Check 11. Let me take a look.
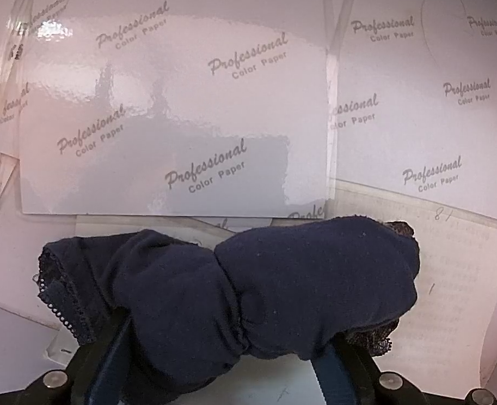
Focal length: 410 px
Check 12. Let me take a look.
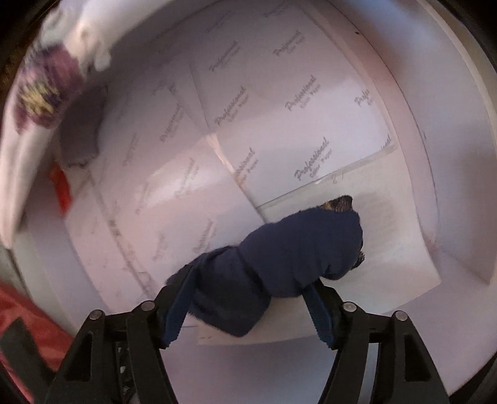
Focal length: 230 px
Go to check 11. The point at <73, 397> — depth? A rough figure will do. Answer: Close to 6 centimeters.
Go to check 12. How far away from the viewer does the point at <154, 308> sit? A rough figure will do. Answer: 7 centimeters or so.
